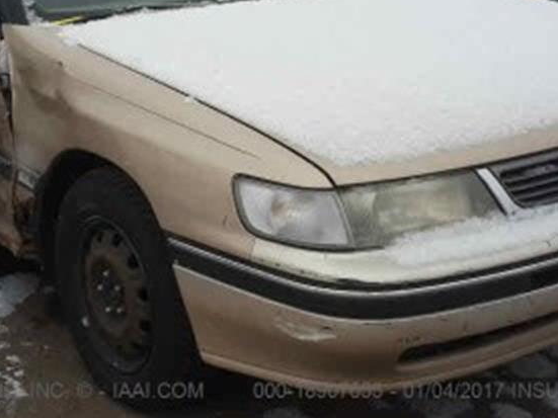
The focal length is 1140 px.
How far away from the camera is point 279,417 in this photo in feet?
11.1

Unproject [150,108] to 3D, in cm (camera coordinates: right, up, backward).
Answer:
(-34, 26, -297)

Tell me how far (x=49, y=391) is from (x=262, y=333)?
3.36 feet

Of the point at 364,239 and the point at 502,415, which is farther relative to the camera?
the point at 502,415

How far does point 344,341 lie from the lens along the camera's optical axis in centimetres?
268

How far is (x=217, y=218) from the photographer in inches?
109

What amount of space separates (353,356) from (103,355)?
961 mm

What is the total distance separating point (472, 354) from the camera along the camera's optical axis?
2833mm

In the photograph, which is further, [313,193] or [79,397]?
[79,397]

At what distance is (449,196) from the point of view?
9.06ft

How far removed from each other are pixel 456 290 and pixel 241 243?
1.69 ft

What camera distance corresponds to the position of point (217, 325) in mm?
2882

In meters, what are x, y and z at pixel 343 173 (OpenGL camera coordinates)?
(0.15, 0.08, -2.67)

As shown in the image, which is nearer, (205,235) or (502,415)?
(205,235)

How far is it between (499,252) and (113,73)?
3.80ft

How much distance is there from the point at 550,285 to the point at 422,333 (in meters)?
0.36

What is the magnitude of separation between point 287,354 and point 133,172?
0.64 m

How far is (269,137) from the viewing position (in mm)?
2748

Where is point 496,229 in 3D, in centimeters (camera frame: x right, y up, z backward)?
(52, -5, -278)

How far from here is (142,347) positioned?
3249mm

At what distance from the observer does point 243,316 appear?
9.17 ft
